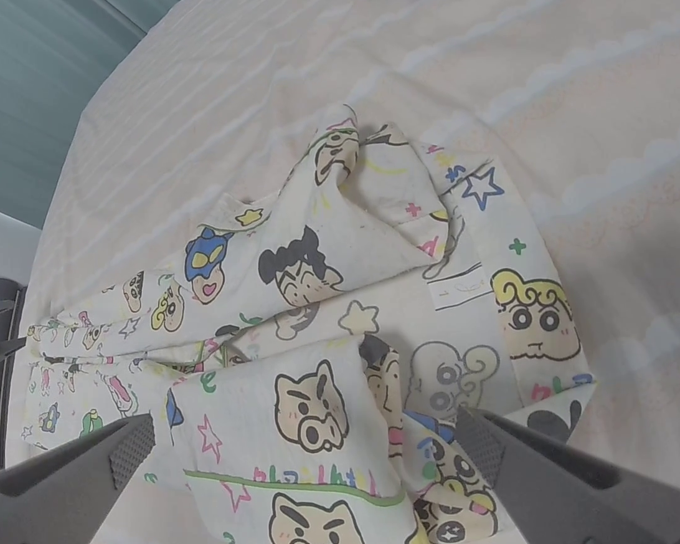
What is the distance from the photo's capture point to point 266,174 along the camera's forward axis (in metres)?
0.253

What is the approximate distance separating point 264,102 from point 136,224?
0.218m

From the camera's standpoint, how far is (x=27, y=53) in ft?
2.874

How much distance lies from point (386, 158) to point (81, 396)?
37.4cm

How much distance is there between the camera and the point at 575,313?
130 millimetres

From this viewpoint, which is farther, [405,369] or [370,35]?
[370,35]

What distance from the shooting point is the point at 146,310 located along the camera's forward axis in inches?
10.10

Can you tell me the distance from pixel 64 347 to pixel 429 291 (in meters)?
0.407

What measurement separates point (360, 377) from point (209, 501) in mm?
124

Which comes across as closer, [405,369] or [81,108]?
[405,369]

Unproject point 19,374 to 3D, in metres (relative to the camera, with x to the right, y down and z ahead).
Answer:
(-0.659, 0.226, 0.460)

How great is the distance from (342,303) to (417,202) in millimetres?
71

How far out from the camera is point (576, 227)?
0.140 m

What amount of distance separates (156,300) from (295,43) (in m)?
0.307

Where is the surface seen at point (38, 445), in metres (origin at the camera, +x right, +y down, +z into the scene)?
(-0.385, 0.236, 0.281)

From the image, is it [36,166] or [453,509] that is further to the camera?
[36,166]

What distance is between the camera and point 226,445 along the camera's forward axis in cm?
15.8

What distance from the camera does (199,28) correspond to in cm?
54.3

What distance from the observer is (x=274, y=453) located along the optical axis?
14.5 centimetres

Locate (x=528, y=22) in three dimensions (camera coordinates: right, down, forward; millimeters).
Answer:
(143, -176, 181)

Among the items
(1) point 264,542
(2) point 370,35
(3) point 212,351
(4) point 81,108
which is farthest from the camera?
(4) point 81,108

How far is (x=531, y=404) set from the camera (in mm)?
127

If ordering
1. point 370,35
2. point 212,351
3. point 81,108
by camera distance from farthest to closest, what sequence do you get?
1. point 81,108
2. point 370,35
3. point 212,351
